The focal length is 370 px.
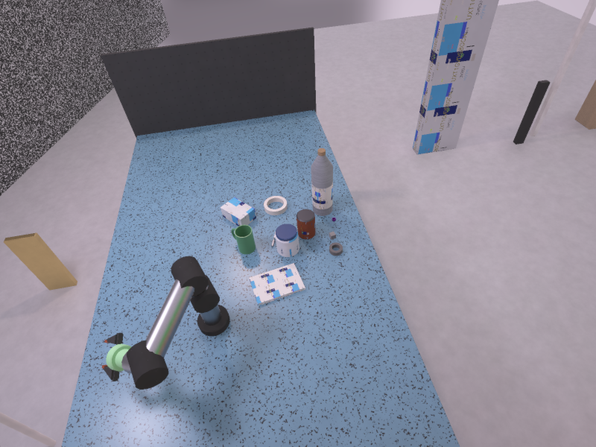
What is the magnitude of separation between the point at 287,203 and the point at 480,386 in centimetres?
124.2

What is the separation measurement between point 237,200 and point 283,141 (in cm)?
56.9

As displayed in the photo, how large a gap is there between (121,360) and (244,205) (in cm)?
79.8

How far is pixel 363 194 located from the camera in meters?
2.695

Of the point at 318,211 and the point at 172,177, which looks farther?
the point at 172,177

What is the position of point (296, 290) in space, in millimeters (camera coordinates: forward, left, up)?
(1323, 4, -241)

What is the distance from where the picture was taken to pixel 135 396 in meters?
1.107

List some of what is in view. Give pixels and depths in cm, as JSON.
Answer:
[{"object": "bottle", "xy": [322, 184], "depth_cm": 147.2}, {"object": "book", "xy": [276, 284], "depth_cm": 134.7}, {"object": "box", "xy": [238, 212], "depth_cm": 156.3}]

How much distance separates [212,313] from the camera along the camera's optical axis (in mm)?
1177

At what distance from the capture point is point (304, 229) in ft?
4.792

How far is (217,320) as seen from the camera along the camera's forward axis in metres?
1.219

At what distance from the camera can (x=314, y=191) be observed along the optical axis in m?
1.524

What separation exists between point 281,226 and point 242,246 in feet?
0.573

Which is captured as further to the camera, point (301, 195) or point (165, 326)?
point (301, 195)

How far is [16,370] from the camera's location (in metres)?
1.905

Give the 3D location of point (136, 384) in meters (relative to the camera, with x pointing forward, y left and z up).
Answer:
(0.883, 0.389, -0.387)

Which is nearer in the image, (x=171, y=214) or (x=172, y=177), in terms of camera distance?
(x=171, y=214)

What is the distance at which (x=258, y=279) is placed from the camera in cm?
136.6
